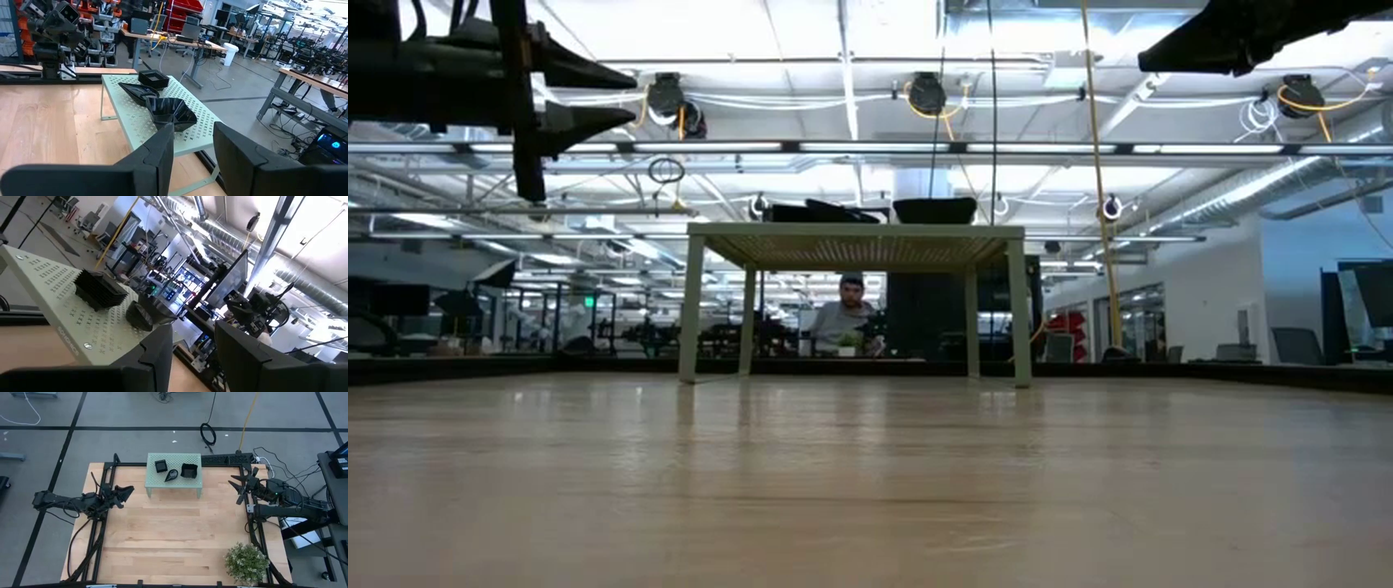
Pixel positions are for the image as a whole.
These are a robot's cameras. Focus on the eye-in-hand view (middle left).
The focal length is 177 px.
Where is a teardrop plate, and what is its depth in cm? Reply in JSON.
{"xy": [142, 313], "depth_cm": 33.4}
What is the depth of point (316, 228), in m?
2.51
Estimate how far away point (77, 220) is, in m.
4.26
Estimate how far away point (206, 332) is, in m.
1.27
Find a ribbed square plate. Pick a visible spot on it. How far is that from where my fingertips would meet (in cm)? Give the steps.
Where the fingertips would meet: pixel (192, 326), depth ≈ 11.0 cm
Ribbed square plate: pixel (101, 289), depth ≈ 25.2 cm
Forward = object depth − fingertip depth = 25.2 − 11.0 = 14.2 cm
Right of the fingertips ≈ -11.7 cm
Down from the fingertips ≈ -2.9 cm
Straight-line distance = √(forward² + right² + down²) = √(14.2² + (-11.7)² + (-2.9)²) = 18.6 cm
